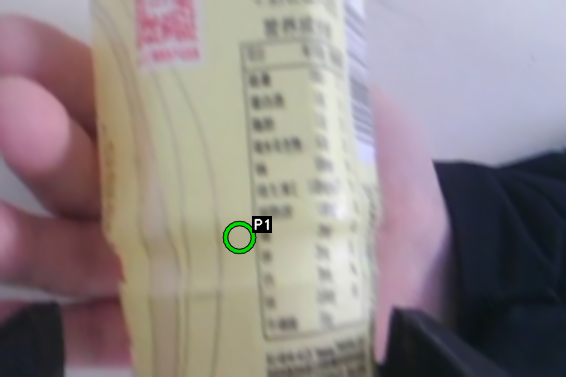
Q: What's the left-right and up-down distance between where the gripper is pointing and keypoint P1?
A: 0.1 cm to the right, 3.4 cm up.
